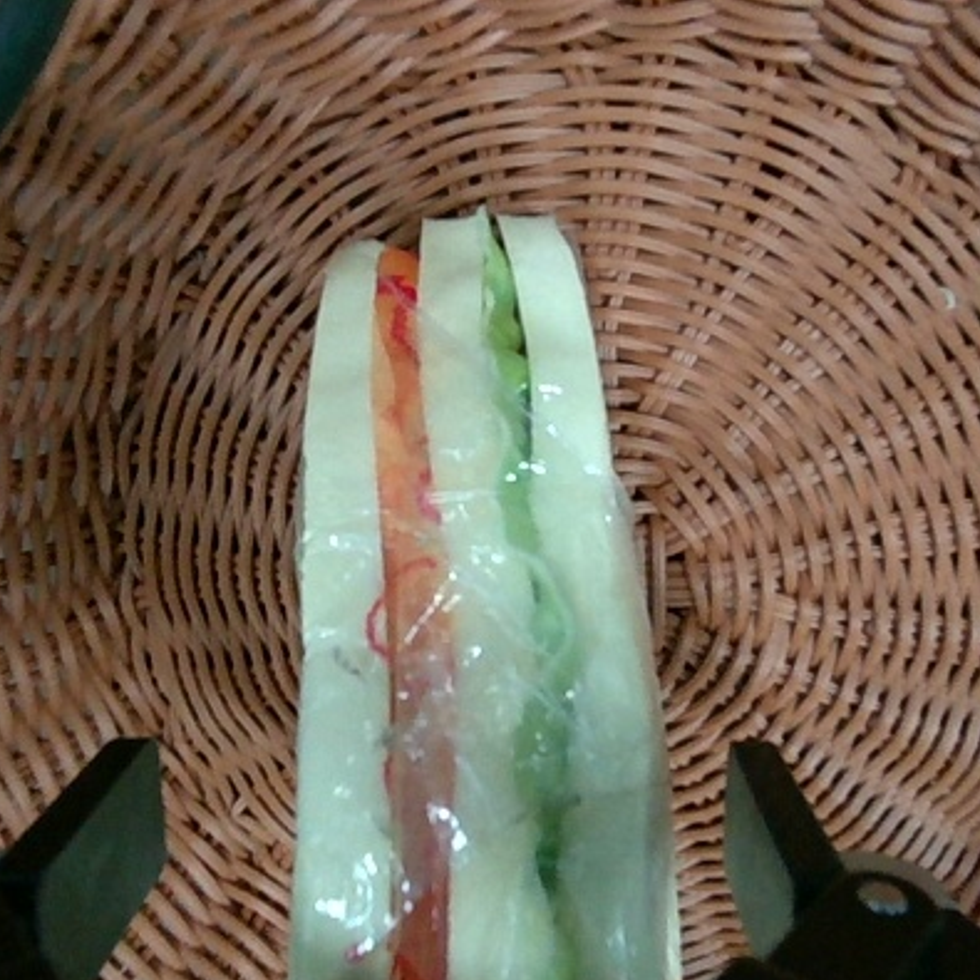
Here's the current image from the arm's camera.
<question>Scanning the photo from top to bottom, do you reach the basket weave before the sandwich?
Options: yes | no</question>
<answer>yes</answer>
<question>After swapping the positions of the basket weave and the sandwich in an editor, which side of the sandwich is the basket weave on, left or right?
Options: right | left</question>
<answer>left</answer>
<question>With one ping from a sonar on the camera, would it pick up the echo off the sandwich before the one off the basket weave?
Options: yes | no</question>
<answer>yes</answer>
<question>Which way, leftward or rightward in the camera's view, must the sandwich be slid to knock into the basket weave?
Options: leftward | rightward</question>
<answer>rightward</answer>
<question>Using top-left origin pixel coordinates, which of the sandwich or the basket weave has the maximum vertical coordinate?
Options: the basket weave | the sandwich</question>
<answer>the sandwich</answer>
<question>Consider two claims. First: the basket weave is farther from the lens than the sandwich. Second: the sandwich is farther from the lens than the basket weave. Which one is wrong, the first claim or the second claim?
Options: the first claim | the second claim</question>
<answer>the second claim</answer>
